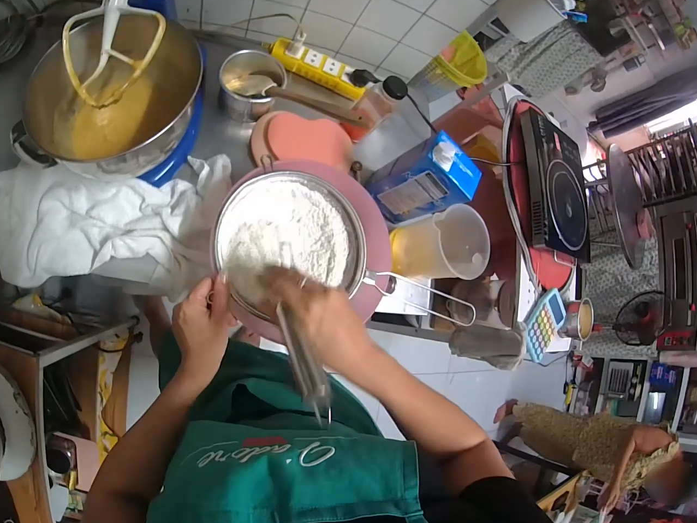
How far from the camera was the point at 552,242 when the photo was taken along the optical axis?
665 millimetres

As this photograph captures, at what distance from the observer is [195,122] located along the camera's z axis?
0.482 metres

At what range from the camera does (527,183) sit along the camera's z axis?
725 millimetres

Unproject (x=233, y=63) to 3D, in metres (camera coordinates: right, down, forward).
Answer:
(-0.190, -0.357, 0.497)

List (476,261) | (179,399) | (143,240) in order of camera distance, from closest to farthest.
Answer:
(179,399)
(143,240)
(476,261)

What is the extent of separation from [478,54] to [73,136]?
1.730 m

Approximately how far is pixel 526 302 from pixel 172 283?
722mm

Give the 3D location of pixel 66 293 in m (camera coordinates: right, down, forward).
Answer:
(-0.979, 0.120, 0.865)

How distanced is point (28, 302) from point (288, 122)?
875 millimetres

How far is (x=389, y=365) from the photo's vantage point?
13.06 inches

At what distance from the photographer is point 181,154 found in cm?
46.4

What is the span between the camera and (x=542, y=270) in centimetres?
72.5

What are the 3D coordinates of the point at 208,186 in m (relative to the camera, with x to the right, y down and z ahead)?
(-0.199, -0.109, 0.445)

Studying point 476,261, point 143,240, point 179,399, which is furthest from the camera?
point 476,261

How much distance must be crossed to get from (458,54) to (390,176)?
1.393 m

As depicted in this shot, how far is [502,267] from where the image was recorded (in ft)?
3.166

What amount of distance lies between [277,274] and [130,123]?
1.015 ft

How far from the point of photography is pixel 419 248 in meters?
0.581

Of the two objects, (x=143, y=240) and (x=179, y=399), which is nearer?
(x=179, y=399)

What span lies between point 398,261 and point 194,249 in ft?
1.109

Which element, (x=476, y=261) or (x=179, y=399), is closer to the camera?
(x=179, y=399)

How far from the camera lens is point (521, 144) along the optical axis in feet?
2.384
